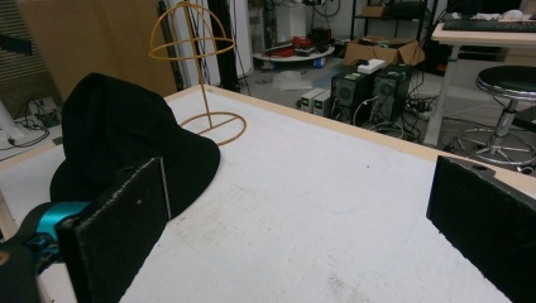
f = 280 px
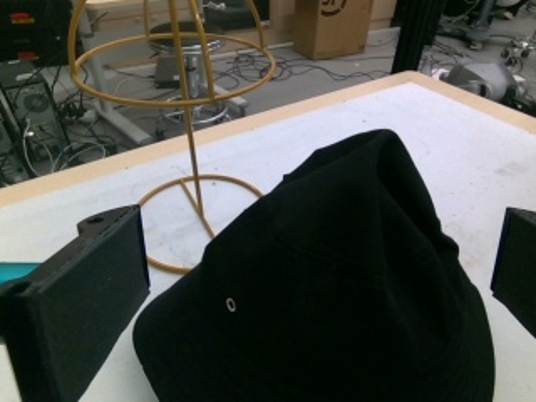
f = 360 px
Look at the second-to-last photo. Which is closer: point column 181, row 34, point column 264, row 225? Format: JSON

{"estimate": "point column 264, row 225"}

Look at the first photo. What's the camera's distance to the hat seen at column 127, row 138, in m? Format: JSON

{"estimate_m": 0.39}

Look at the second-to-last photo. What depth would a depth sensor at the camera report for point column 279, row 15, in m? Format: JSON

{"estimate_m": 3.23}

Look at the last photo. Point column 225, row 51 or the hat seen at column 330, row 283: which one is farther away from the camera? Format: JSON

{"estimate": "point column 225, row 51"}

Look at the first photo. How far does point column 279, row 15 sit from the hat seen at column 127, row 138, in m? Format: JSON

{"estimate_m": 3.26}

